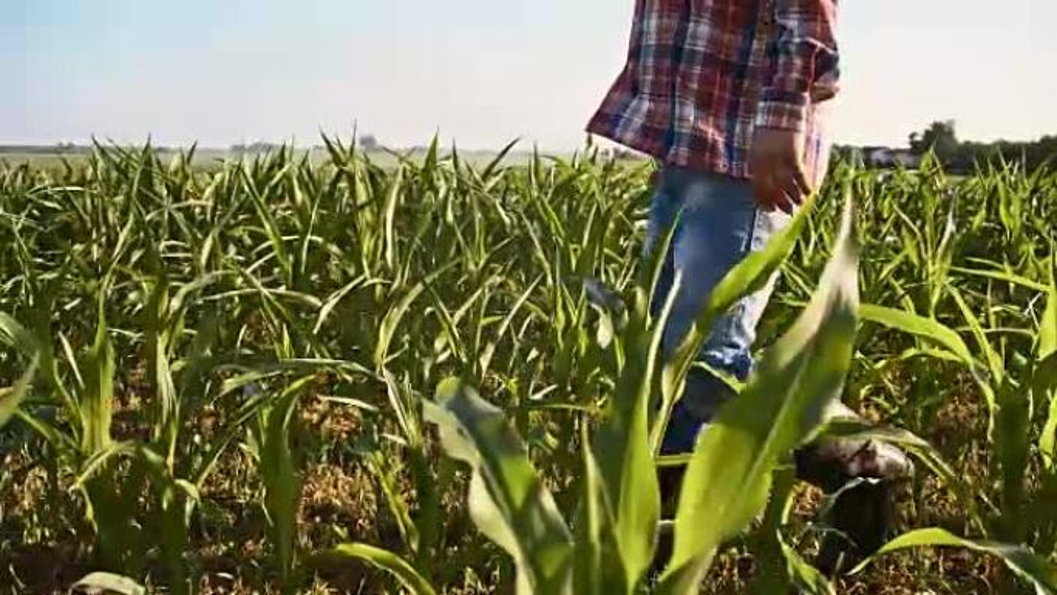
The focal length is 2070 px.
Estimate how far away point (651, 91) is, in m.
4.186
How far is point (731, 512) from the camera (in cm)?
258.6
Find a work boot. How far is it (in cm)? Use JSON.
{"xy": [853, 495], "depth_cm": 417.9}
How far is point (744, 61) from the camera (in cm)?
404.8
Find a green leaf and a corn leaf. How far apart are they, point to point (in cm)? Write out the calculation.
Green leaf: at (725, 300), depth: about 300.2 cm
Corn leaf: at (918, 329), depth: about 351.8 cm
Gap in the image plane: about 38.0 cm
Depth gap = 351.8 - 300.2 = 51.6 cm
Total distance = sqrt(gap in the image plane^2 + depth gap^2) = sqrt(38.0^2 + 51.6^2) = 64.1 cm
